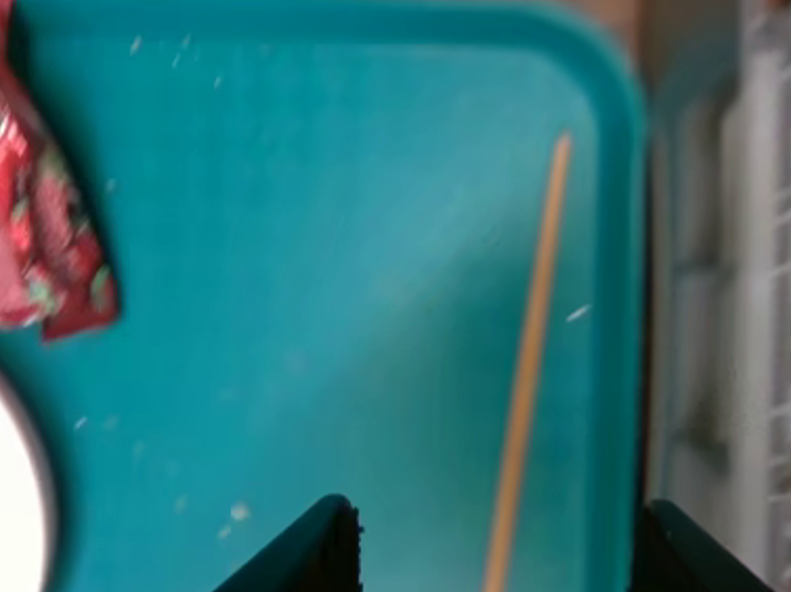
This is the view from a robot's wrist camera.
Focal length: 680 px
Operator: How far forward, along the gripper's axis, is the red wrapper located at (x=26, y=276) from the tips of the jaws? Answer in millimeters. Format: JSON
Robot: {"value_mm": 135}
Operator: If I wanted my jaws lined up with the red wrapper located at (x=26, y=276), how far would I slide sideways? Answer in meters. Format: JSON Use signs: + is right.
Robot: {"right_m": -0.158}
